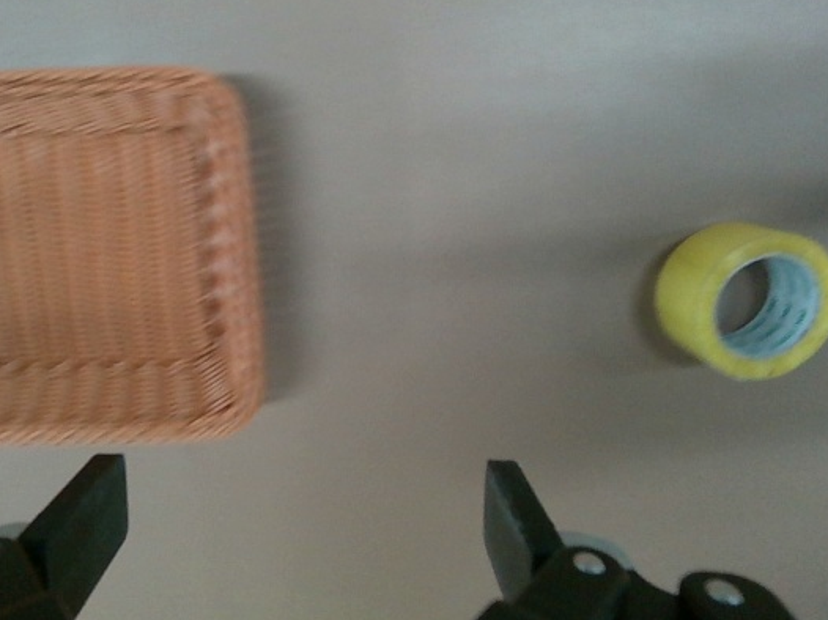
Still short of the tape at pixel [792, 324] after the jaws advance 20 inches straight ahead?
no
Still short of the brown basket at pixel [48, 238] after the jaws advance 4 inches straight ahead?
yes
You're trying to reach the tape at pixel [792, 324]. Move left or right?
right
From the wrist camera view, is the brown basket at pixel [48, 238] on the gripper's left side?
yes
